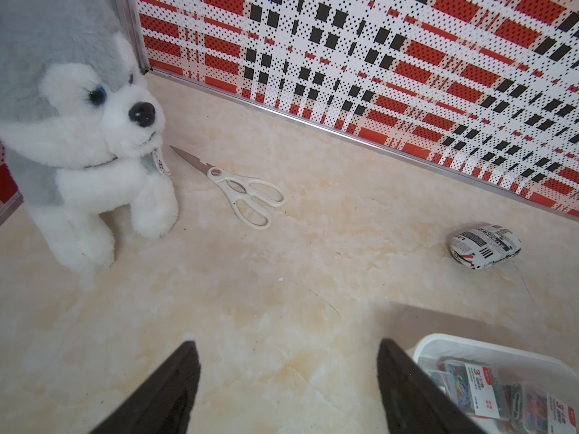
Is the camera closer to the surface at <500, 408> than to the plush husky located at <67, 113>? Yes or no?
No
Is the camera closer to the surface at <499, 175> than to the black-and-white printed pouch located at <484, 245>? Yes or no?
No
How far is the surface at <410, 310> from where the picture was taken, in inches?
13.8in
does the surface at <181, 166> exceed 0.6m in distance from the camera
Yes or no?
No
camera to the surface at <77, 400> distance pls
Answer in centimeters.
21.6cm
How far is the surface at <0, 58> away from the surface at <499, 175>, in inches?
33.1in
